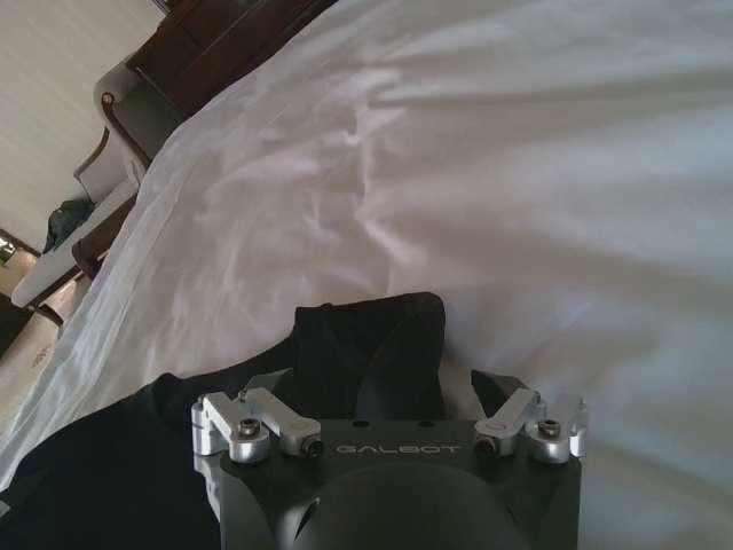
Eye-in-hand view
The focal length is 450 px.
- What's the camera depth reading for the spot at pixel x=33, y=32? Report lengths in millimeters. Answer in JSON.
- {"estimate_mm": 2787}
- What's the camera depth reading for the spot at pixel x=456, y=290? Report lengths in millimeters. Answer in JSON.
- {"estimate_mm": 273}
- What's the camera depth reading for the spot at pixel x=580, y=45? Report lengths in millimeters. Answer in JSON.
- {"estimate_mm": 332}
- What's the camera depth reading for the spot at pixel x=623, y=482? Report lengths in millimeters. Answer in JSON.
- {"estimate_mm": 170}
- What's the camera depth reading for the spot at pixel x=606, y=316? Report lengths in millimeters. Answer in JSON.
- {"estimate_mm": 208}
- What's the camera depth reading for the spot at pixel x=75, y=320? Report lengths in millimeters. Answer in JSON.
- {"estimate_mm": 797}
